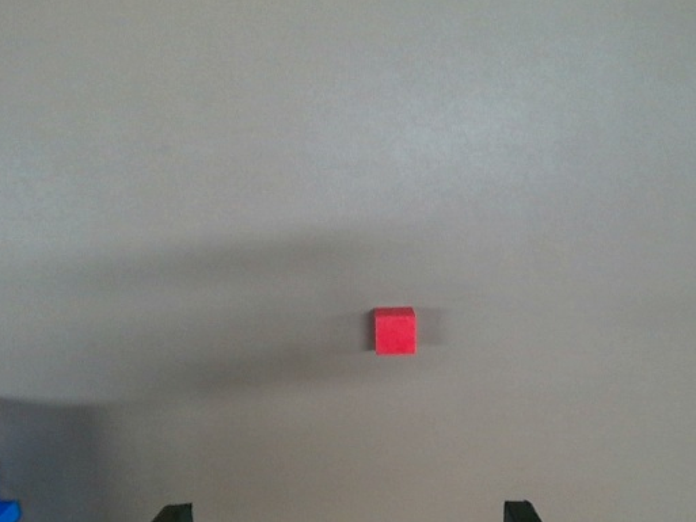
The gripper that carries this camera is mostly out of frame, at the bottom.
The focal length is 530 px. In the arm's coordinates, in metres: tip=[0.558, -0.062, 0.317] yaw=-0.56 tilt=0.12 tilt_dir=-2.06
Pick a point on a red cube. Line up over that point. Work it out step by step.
Red cube: at (395, 323)
Going straight down, the gripper lands at: (365, 302)
Offset right in the image ≈ 0.026 m
Offset up in the image ≈ -0.012 m
Image right, in the arm's axes = (cos(yaw), sin(yaw)) = (cos(-0.56), sin(-0.56)) = (0.847, -0.531)
Image up, in the arm's axes = (-sin(yaw), cos(yaw)) = (0.531, 0.847)
Move = offset right · image right + offset up · image up = 0.026 · (0.847, -0.531) + (-0.012) · (0.531, 0.847) = (0.016, -0.024) m
Target = tip + move = (0.558, -0.062) + (0.016, -0.024) = (0.574, -0.086) m
Distance to move = √(0.016² + (-0.024)²) = 0.029 m
Lined up already (within 0.02 m)? 0.029 ≥ 0.02, so no
